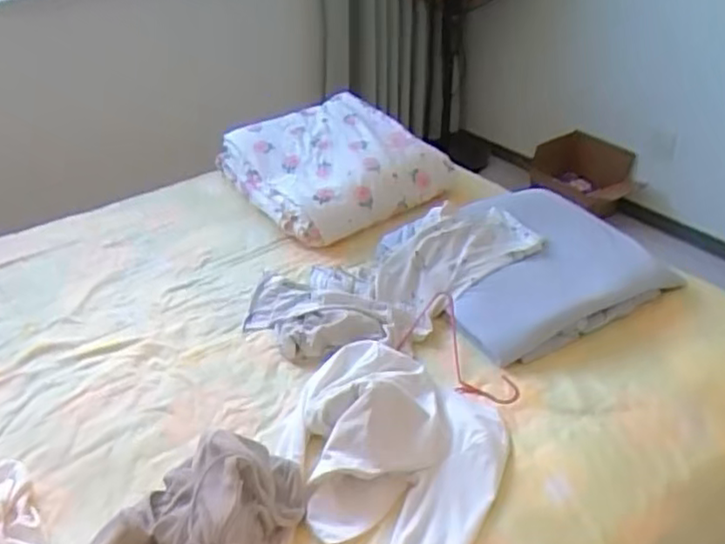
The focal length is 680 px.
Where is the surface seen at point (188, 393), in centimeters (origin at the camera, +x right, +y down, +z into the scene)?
(-31.4, 21.9, 121.1)

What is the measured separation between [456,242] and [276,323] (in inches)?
16.04

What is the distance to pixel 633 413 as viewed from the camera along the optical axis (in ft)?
3.707

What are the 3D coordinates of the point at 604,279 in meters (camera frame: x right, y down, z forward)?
(0.553, 0.017, 1.569)

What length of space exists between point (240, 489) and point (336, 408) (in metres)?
0.254

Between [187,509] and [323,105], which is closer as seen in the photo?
[187,509]

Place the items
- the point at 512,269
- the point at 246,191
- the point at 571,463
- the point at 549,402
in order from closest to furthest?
the point at 571,463
the point at 549,402
the point at 512,269
the point at 246,191

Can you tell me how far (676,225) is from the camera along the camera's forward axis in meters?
2.256

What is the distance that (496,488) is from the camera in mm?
1010

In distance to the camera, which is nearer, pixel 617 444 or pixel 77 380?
pixel 617 444

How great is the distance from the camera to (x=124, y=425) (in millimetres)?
1155

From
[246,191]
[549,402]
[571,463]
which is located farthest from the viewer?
[246,191]

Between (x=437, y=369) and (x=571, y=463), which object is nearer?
(x=571, y=463)

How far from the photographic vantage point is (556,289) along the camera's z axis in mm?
1425

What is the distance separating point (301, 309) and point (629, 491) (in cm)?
64.2

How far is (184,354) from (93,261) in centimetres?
44.3

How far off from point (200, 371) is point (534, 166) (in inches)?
61.06

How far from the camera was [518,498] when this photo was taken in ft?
3.224

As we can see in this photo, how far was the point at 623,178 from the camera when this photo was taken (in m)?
2.332

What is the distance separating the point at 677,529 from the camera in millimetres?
1065

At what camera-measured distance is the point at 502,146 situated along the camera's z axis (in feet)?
8.433

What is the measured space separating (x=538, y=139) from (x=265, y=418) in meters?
1.788

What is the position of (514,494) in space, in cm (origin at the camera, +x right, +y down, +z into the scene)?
(22.0, 32.3, 99.0)
